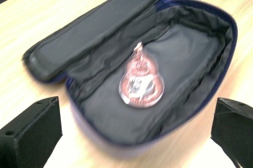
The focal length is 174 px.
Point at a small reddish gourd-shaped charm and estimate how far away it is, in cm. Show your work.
Pixel: (141, 80)
Edges: (126, 70), (163, 85)
Size in the image = √((163 - 126)² + (85 - 70)²) = 40 px
True size ≈ 5.2 cm
Depth = focal length · true size / size in the image = 174 · 5.2 / 40 = 22.6 cm
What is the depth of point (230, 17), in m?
0.209
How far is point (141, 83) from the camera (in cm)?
21.6
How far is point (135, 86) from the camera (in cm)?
21.8
